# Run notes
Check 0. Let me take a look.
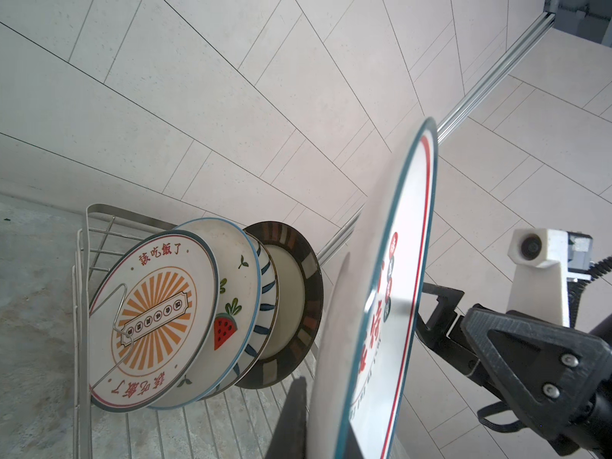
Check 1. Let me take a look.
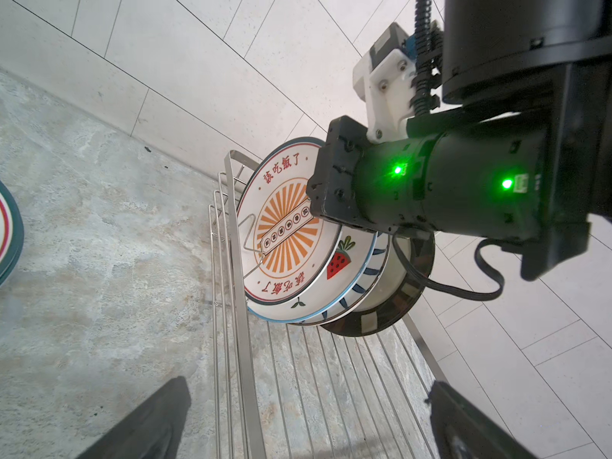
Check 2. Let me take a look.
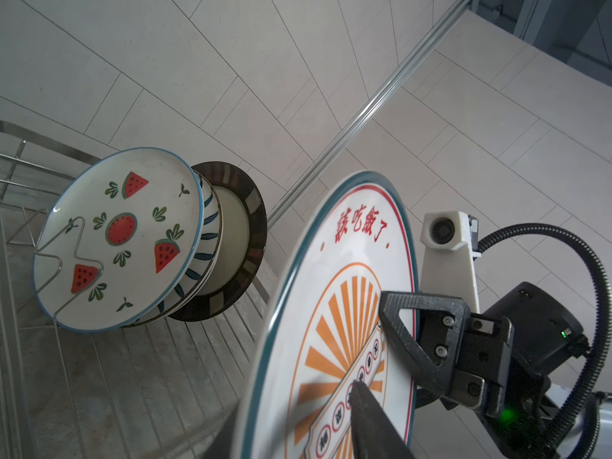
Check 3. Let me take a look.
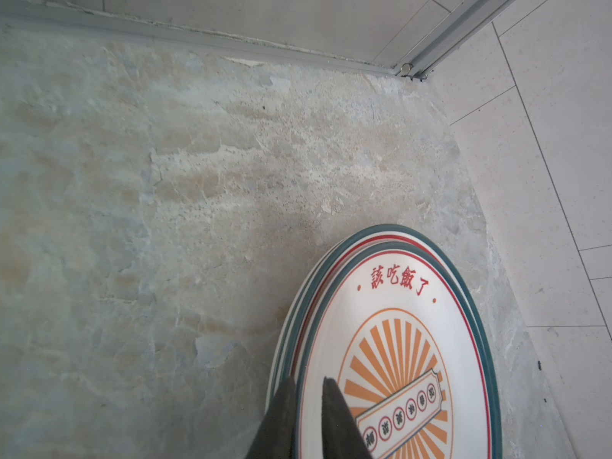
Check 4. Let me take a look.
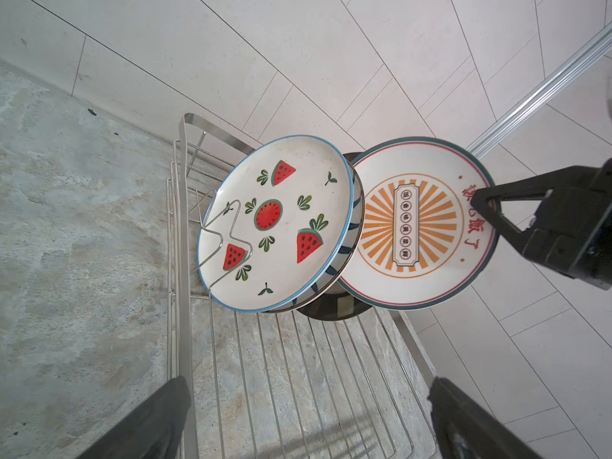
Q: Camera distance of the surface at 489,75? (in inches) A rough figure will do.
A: approximately 23 inches
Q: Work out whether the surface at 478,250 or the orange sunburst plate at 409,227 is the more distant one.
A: the orange sunburst plate at 409,227
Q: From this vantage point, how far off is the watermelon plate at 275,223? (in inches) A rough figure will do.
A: approximately 12 inches
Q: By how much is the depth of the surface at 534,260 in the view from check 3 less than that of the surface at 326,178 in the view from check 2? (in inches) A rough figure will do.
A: 21 inches
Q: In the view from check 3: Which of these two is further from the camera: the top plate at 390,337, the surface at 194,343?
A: the top plate at 390,337
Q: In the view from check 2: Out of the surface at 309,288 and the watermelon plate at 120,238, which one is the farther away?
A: the watermelon plate at 120,238
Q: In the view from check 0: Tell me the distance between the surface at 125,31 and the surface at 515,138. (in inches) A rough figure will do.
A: approximately 34 inches
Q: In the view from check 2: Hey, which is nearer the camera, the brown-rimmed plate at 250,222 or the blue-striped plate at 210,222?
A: the blue-striped plate
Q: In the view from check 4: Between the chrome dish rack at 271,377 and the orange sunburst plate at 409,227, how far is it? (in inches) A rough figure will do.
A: approximately 9 inches
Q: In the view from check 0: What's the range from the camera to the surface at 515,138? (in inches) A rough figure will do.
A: approximately 27 inches
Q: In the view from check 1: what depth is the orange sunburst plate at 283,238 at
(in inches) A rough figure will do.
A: approximately 12 inches
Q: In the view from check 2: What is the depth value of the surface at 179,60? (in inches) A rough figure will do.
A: approximately 19 inches
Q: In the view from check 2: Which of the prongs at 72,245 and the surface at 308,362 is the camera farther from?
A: the prongs at 72,245
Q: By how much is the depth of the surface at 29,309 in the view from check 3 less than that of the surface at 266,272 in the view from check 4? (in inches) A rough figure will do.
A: 7 inches
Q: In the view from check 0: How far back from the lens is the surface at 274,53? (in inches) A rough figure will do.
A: approximately 18 inches
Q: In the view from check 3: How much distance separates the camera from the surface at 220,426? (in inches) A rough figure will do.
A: approximately 4 inches
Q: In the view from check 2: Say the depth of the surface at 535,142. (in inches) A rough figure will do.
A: approximately 27 inches
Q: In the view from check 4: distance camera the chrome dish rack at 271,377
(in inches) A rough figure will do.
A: approximately 12 inches
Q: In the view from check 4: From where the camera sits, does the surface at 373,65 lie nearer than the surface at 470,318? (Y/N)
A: Y
